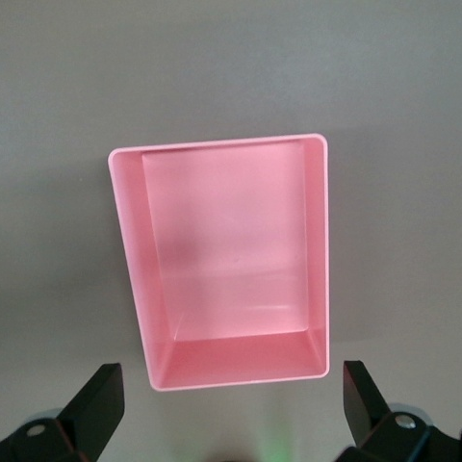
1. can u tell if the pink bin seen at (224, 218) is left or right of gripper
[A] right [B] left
B
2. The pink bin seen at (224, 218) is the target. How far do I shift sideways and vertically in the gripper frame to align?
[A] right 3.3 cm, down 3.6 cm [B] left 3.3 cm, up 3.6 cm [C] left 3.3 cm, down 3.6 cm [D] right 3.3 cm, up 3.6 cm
B
